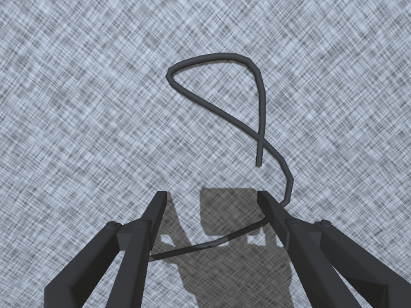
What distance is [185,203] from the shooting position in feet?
0.50

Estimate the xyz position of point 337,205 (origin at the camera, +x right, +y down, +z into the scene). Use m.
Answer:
(0.106, 0.041, 0.160)

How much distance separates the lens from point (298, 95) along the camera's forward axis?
141mm

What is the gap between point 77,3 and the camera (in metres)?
0.12

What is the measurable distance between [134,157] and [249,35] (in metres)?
0.12

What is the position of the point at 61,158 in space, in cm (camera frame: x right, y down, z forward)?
(-10.5, 0.3, 13.8)

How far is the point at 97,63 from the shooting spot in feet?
0.42

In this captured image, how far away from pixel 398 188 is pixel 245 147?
0.13 meters

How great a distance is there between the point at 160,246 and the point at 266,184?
0.10 metres

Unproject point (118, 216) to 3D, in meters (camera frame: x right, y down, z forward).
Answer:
(-0.068, 0.049, 0.150)

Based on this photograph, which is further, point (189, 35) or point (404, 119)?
point (404, 119)

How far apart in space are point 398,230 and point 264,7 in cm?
20.5

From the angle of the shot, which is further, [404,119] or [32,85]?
[404,119]

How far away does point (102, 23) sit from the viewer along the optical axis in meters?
0.12

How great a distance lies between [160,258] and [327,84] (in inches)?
7.09

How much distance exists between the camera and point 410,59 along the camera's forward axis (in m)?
0.14

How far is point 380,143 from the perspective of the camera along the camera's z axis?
0.500 ft

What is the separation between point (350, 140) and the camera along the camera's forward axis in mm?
150

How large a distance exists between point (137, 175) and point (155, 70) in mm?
76

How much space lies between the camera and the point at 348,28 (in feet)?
0.44
